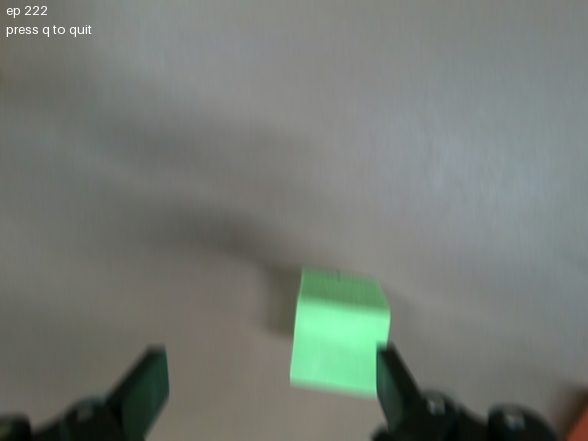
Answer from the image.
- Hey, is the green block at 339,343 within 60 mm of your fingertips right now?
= No
